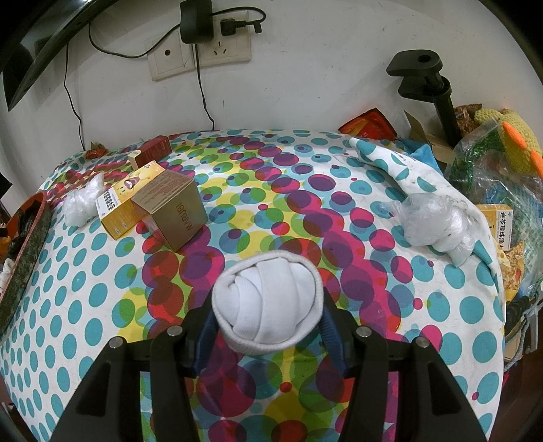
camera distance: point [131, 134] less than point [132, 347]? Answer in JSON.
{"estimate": false}
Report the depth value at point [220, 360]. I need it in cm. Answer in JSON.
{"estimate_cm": 10.4}
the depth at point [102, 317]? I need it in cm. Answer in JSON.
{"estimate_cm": 11.9}
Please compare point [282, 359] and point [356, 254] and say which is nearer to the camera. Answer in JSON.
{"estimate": "point [282, 359]"}
